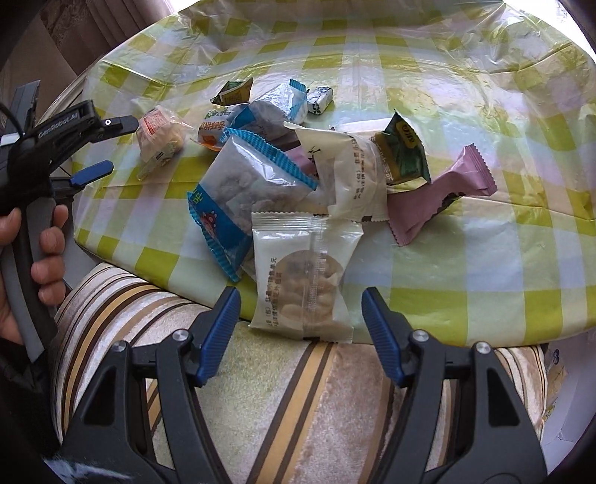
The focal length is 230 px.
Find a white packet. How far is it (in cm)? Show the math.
Pixel: (303, 252)
Opposite edges: (298, 338), (308, 213)
Size in pixels = √((308 - 298)² + (338 - 213)²) = 125 px
Real size ≈ 7.1 cm
Depth = focal length × real size / size in pixels = 230 × 7.1 / 125 = 13.1 cm
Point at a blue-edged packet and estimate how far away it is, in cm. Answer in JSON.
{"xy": [265, 115], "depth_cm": 16.5}
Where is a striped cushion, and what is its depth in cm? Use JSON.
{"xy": [294, 412], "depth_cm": 7.7}
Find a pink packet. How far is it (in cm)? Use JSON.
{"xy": [468, 175], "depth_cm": 11.3}
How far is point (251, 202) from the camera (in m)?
0.135
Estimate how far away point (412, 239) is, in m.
0.142
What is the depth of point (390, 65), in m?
0.239
